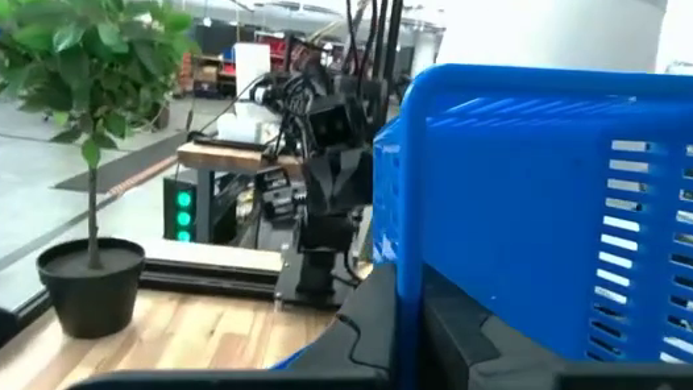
### the depth at the spot at (67, 219)?
3.07 m.

### Next: the spot at (435, 365) or the spot at (463, 21), which is closer to the camera?
The spot at (435, 365), by the look of it.

### What depth does the camera see the spot at (49, 252) at?
It's about 0.57 m away.

### Which is further off, the spot at (590, 237) or the spot at (52, 281)?
I'd go with the spot at (52, 281).

### How far are the spot at (46, 382) and the spot at (435, 365) from each other?
Roughly 0.57 m.

### How far does the spot at (46, 382) lie from the point of view of this shot?
The camera is 0.48 m from the spot at (46, 382).

